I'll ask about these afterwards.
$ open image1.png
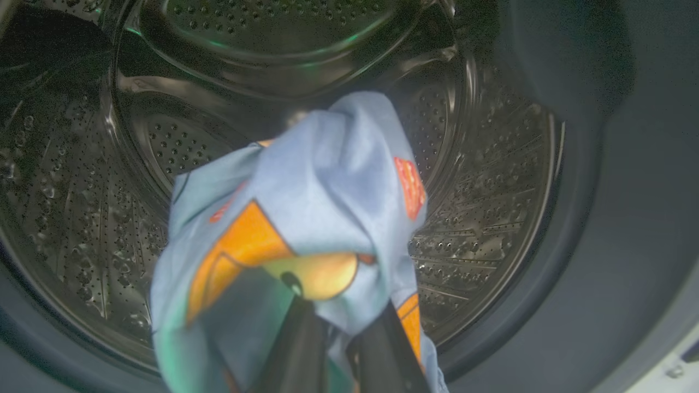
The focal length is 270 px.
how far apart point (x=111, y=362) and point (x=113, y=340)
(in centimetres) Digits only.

1.8

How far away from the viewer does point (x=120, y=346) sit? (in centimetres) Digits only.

18.9

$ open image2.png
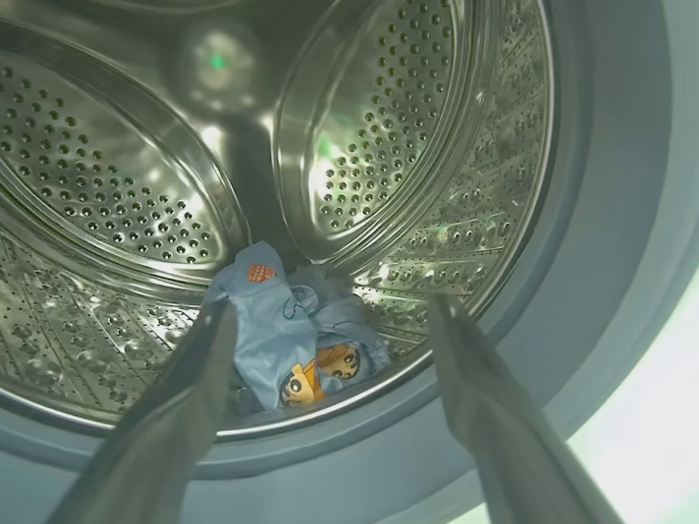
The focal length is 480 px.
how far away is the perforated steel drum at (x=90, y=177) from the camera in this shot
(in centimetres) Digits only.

46.2

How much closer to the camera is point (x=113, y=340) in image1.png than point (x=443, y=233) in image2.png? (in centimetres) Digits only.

29.4

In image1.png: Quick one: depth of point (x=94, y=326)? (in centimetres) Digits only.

18.4

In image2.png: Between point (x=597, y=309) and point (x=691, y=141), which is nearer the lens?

point (x=691, y=141)

